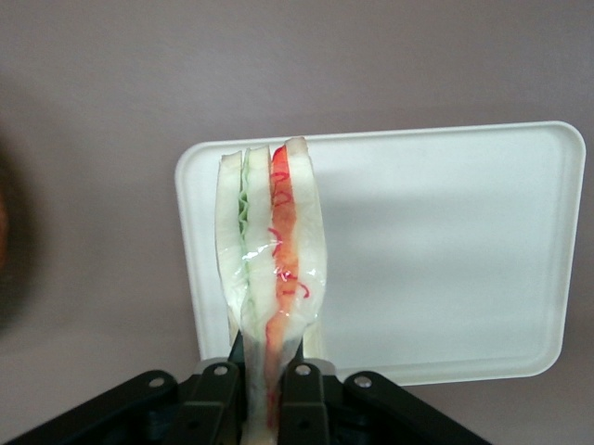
Can you tell me which is farther away, point (x=124, y=171) or point (x=314, y=247)?
Answer:
point (x=124, y=171)
Depth reading at point (x=489, y=273), in cm? No need to be exact.
Answer:
37
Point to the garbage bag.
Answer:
no garbage bag in view
Find the tray. Give the pixel, then the depth in cm.
Answer:
(x=436, y=250), 36 cm
The sandwich @ (x=268, y=268) and point (x=165, y=404): which of them is farther from the lens?
Answer:
sandwich @ (x=268, y=268)
